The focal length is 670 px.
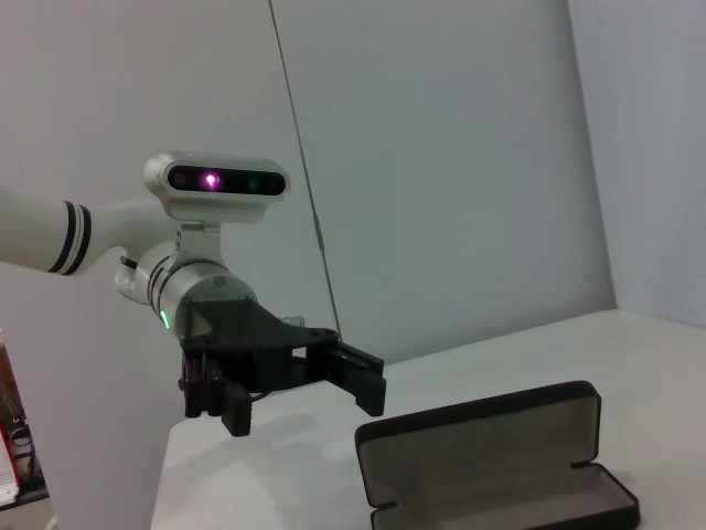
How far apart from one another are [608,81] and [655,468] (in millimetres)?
511

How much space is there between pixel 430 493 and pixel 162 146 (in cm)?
52.1

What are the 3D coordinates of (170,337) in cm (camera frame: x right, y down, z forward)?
(-23.2, 8.6, 81.7)

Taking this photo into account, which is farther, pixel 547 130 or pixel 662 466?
pixel 547 130

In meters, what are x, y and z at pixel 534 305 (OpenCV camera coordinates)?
(0.235, 0.052, 0.905)

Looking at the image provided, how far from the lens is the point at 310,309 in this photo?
2.761 ft

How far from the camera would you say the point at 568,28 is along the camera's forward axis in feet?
2.833

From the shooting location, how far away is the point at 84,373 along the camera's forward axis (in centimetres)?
80.2

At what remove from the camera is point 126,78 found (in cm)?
76.6

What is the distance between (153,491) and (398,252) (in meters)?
0.426

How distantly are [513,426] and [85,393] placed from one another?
21.98 inches

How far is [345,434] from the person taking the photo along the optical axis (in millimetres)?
663

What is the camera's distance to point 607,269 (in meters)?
0.921

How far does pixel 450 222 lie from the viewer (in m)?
0.866

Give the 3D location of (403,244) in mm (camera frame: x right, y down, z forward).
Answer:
(55, -28, 856)

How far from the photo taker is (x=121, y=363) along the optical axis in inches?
31.88

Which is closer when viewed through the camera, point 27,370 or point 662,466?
point 662,466

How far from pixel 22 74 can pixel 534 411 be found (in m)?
0.650

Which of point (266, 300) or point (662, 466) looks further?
point (266, 300)

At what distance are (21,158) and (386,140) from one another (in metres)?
0.421

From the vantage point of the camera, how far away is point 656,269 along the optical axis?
0.820 metres
